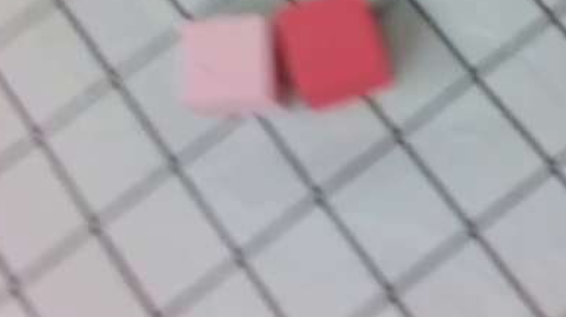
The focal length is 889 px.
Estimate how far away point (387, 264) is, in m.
0.358
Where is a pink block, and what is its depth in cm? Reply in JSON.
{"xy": [224, 65], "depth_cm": 34.4}
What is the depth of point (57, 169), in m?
0.382
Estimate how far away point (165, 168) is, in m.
0.377
